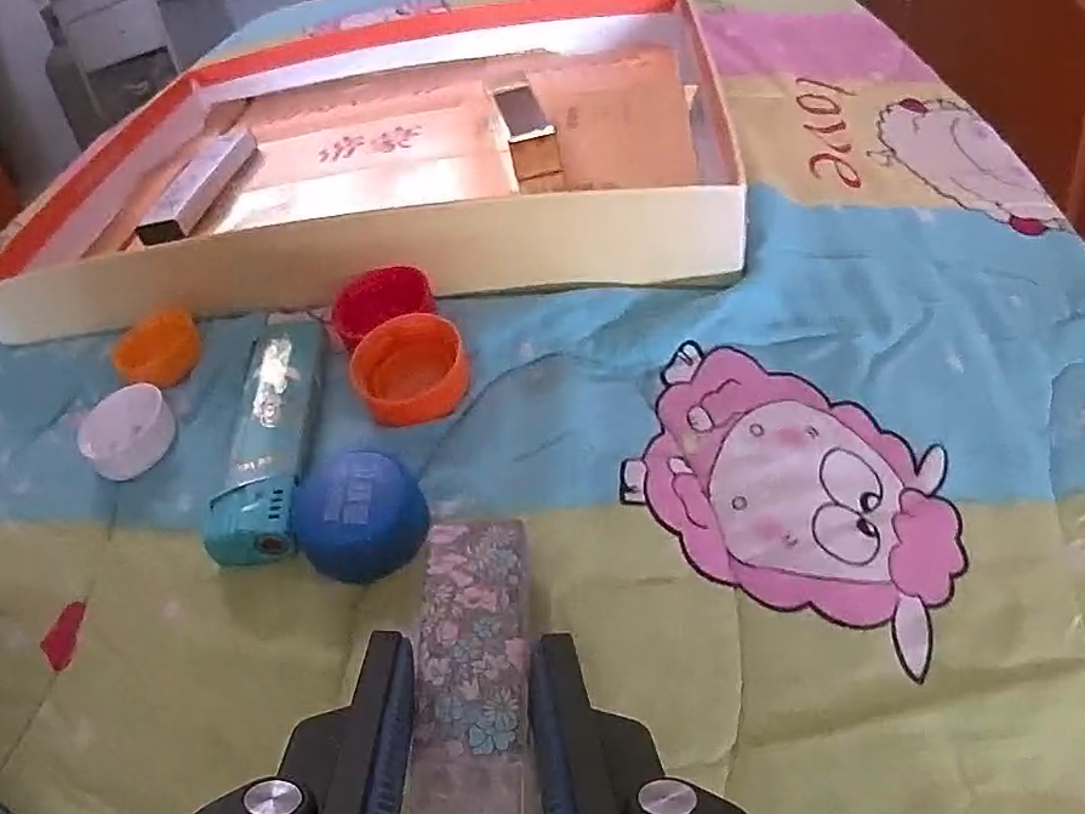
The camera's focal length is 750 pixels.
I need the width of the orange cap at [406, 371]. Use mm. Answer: I'd say 31 millimeters.
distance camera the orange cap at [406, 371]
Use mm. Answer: Looks like 198 millimeters.
